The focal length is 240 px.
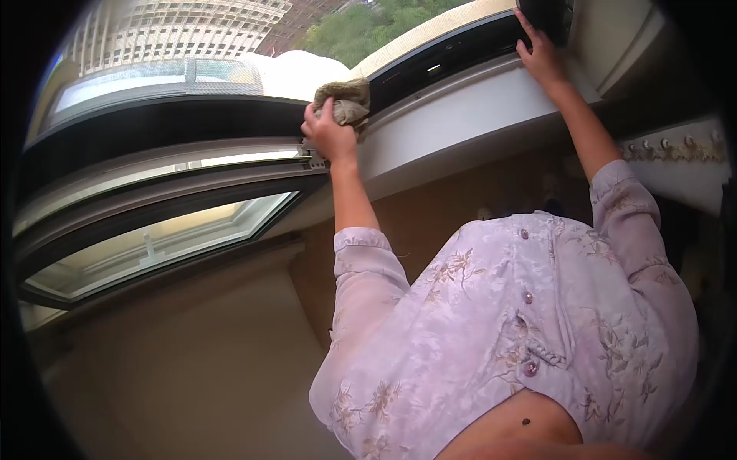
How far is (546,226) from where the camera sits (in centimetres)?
21.8

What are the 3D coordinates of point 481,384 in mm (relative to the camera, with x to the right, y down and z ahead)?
(79, 106, 138)

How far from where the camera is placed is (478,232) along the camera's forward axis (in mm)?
260

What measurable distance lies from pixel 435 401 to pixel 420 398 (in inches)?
0.54

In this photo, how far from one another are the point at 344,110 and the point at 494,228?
0.326 metres

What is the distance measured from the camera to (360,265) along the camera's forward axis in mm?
373

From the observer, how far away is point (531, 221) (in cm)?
22.8

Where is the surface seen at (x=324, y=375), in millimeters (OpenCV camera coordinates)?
(-48, 134, 203)

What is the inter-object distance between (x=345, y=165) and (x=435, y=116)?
0.683 ft

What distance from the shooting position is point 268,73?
4.656 ft

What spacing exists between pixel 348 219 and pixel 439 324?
9.91 inches

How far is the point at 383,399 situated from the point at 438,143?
435mm

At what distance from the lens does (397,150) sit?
48.5 cm

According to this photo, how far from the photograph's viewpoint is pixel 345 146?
1.243 ft

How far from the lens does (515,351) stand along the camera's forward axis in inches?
5.67

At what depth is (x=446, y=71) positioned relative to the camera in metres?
0.359

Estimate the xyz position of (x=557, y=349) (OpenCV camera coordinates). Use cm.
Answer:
(14.0, 8.3, 12.5)
